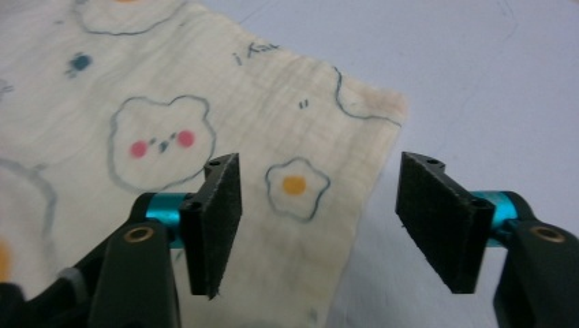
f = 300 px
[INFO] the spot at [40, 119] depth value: 14 cm
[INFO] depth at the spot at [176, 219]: 8 cm
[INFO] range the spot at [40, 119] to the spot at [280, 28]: 14 cm
